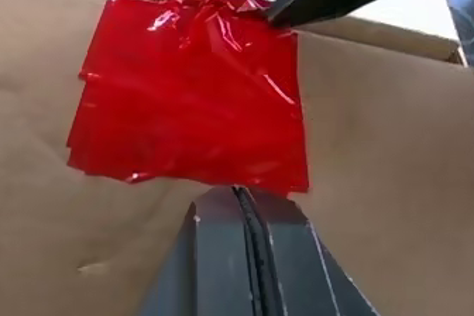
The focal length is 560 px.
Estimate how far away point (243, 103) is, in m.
0.127
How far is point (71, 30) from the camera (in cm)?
13.0
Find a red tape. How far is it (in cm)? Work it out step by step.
Position in the image: (192, 95)
Edges: (81, 77), (298, 95)
Size in the image = sqrt((298 - 81)**2 + (95 - 77)**2) = 218 px
True size ~ 5.0 cm
Depth = focal length * true size / size in the image = 560 * 5.0 / 218 = 12.8 cm
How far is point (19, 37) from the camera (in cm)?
12.6
